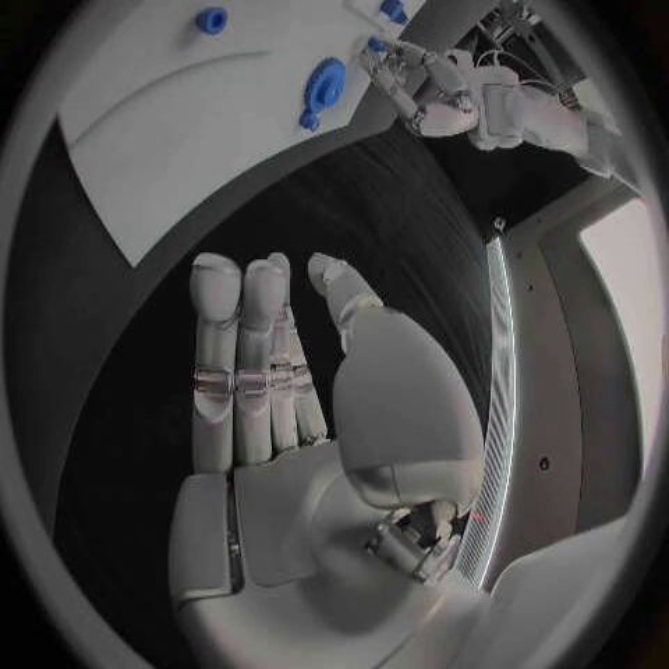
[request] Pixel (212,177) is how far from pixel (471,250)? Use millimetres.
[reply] The straight-line distance between pixel (471,250) and pixel (212,177) is 2371 mm.
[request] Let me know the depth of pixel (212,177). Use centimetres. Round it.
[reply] In camera coordinates, pixel (212,177) has a depth of 14 cm.
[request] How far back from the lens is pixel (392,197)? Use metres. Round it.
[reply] The camera is separated from pixel (392,197) by 1.06 m.
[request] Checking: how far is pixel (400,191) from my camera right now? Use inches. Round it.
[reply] From the lens, pixel (400,191) is about 44 in away.
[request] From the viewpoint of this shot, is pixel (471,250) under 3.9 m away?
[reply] yes
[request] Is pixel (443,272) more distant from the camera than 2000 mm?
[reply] no
